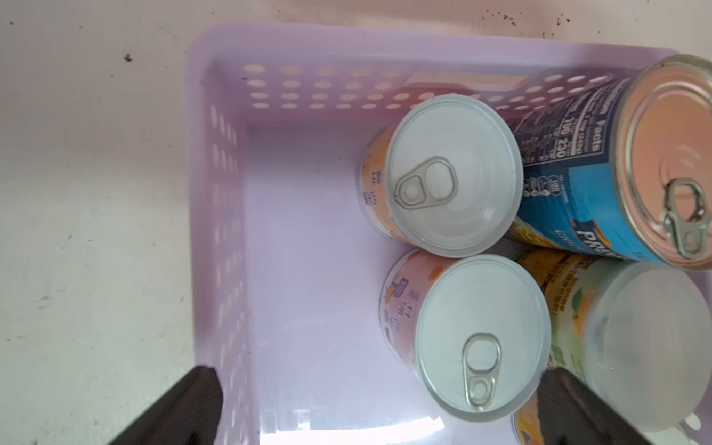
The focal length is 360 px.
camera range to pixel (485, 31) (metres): 0.242
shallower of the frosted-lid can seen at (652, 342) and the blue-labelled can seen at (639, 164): blue-labelled can
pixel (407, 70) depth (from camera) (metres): 0.155
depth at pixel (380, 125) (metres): 0.227
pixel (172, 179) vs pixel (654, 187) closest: pixel (654, 187)
